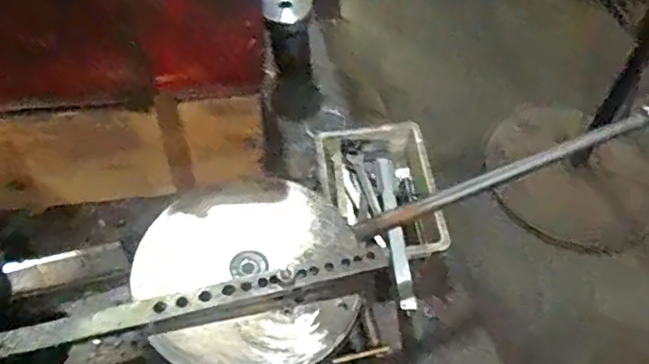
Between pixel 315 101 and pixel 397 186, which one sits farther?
pixel 315 101

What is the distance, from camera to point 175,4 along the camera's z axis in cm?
50.0

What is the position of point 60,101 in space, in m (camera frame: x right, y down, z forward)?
(-0.263, -0.081, 0.591)

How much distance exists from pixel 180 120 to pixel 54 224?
207mm

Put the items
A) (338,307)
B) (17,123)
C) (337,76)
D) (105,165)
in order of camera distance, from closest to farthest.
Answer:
(338,307) < (17,123) < (105,165) < (337,76)

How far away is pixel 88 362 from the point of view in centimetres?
49.7

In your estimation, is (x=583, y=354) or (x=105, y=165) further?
(x=583, y=354)

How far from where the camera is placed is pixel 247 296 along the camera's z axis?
477 millimetres

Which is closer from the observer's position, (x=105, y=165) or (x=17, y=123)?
(x=17, y=123)

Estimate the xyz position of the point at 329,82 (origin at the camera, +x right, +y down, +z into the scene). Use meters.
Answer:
(0.007, -0.141, 0.848)

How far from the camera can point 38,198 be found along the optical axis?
0.66m

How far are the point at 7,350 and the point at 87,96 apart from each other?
248mm

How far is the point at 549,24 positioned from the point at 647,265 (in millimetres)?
953

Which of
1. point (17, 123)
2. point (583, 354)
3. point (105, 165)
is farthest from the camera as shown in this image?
point (583, 354)

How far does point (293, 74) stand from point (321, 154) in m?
0.18

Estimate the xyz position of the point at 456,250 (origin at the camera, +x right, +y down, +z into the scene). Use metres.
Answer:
(0.309, 0.161, 1.428)

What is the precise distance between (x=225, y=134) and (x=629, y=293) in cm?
123.2

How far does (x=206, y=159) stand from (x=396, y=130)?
234 mm

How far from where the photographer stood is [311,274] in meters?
0.49

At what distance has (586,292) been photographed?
151.3 cm

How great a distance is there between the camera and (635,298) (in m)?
1.47

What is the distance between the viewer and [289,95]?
2.762ft

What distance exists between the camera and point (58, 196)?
66.5 centimetres
